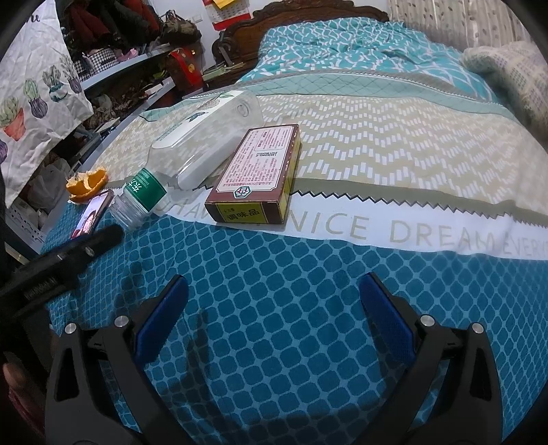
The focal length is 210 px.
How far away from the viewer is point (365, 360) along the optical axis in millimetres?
86

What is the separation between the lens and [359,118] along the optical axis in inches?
9.88

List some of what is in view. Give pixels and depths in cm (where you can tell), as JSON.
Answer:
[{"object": "box", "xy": [260, 175], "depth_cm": 16.4}, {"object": "bottle", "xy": [202, 147], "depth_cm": 19.6}, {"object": "peel", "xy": [87, 183]}]

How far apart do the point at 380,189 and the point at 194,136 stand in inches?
6.94

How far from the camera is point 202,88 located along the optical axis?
1.553 meters

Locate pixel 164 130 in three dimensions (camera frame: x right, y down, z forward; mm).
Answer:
(-256, -211, 418)

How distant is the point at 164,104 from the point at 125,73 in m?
0.473

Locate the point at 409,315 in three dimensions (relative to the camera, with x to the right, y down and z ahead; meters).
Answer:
(0.055, 0.039, 0.066)

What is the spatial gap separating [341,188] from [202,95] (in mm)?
527

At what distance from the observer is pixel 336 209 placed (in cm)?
15.6

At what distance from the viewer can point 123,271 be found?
16.4 cm

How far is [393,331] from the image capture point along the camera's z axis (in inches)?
2.70

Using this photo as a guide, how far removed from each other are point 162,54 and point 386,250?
2.109 m

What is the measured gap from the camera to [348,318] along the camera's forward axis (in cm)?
10.4

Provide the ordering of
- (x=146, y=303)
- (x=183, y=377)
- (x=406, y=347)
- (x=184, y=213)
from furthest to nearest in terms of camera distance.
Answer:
(x=184, y=213) > (x=183, y=377) > (x=146, y=303) > (x=406, y=347)

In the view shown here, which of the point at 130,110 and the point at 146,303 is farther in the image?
the point at 130,110

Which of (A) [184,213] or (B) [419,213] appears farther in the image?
(A) [184,213]

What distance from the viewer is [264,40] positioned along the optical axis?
136.2cm
